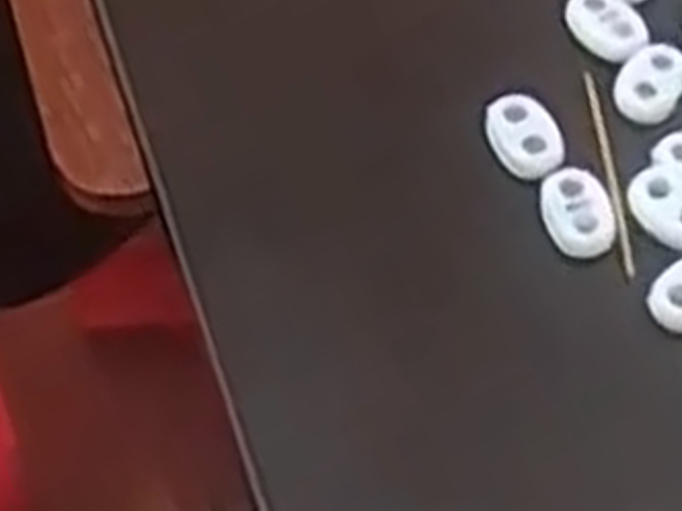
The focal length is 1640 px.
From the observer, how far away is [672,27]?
0.40 m

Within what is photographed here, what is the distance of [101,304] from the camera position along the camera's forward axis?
1.20m

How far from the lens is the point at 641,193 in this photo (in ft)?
1.22

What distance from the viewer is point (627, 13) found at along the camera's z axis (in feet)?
1.32

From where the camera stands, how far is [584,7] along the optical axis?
40.3 centimetres

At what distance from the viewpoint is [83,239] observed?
3.063 ft

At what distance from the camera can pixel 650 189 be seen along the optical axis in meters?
0.37
